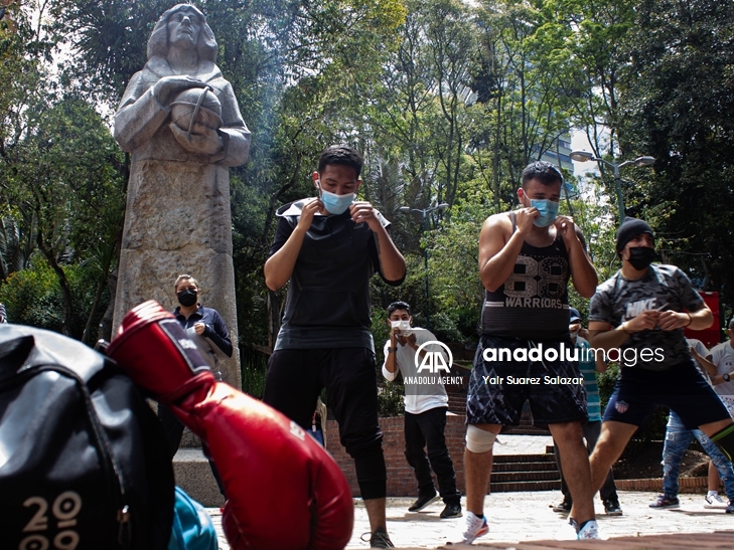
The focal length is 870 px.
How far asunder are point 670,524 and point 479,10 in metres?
35.5

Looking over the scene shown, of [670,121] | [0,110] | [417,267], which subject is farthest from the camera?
[417,267]

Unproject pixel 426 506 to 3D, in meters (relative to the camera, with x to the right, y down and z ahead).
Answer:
(0.60, 2.33, 8.75)

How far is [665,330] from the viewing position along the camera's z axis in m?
4.60

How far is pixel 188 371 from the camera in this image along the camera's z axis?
7.61ft

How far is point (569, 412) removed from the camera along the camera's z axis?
4.16 meters

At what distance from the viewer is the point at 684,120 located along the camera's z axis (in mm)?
28430

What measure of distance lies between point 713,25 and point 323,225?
28228 millimetres

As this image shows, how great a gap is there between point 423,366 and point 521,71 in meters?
32.9

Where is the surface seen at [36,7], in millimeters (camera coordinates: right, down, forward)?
(-8175, -6630, 21267)

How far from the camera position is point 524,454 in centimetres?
1388

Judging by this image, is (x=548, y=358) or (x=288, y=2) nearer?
(x=548, y=358)

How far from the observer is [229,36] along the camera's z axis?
19.5 meters

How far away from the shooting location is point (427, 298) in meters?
31.7

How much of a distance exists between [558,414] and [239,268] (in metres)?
19.1

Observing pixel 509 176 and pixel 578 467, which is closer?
pixel 578 467

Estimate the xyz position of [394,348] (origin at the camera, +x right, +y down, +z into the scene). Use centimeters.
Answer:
(26, 70, 828)

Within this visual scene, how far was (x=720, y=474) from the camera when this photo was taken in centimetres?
824

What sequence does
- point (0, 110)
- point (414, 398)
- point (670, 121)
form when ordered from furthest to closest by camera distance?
1. point (670, 121)
2. point (0, 110)
3. point (414, 398)

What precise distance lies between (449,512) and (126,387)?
5.90m

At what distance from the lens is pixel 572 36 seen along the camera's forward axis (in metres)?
34.5

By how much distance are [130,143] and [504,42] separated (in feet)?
107

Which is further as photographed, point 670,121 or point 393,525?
point 670,121
